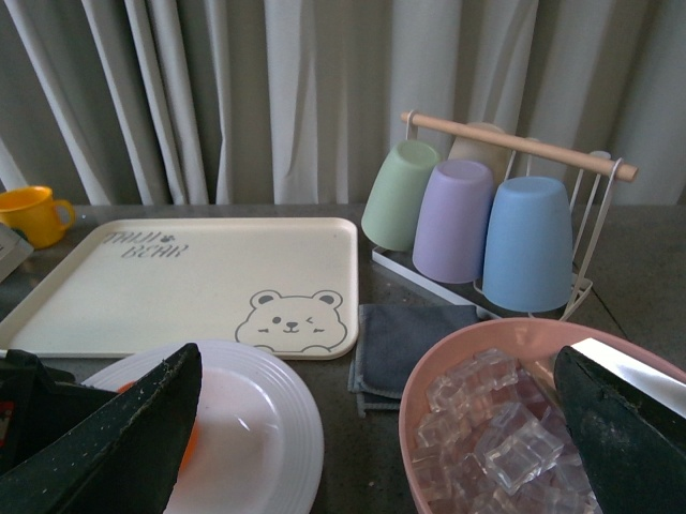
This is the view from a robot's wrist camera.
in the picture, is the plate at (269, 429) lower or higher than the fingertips lower
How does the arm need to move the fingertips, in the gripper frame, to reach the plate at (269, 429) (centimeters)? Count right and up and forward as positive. -6, -21, 14
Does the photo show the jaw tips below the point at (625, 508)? no
